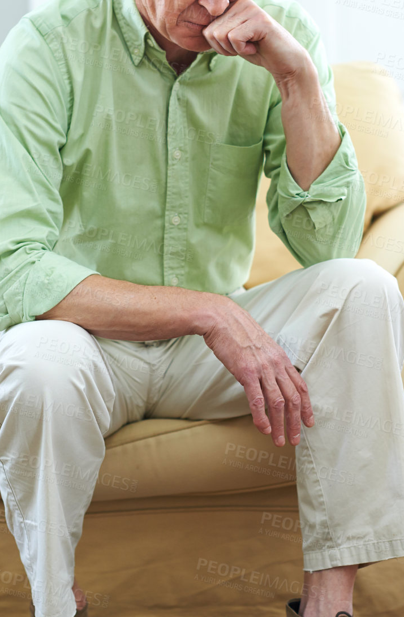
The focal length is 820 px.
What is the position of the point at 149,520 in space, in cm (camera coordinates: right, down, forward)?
(-8, 31, 122)

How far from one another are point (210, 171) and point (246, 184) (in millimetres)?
66

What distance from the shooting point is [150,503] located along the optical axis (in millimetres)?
1208

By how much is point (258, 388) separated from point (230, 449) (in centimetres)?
16

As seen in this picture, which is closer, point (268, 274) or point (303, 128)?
point (303, 128)

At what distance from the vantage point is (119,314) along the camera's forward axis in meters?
1.06

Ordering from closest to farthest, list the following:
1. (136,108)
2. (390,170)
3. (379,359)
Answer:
(379,359) < (136,108) < (390,170)

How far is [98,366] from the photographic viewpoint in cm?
105

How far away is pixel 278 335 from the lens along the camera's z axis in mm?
1104

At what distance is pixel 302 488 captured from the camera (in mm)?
1056

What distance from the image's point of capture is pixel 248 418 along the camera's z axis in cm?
114

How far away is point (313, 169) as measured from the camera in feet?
3.79

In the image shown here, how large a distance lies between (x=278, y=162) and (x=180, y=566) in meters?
0.63

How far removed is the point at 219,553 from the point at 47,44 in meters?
0.79

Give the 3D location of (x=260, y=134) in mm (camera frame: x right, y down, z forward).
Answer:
(91, -271, 1260)

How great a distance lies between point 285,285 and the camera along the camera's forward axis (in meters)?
1.14

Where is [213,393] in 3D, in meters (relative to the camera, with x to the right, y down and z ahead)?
(0.02, 0.12, 1.13)

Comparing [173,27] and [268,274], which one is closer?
[173,27]

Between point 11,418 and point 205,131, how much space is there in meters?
0.52

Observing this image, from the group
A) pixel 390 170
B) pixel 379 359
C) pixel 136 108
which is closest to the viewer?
pixel 379 359

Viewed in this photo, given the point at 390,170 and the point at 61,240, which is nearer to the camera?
the point at 61,240

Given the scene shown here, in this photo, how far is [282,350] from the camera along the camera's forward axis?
1.04 m

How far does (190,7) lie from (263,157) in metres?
0.28
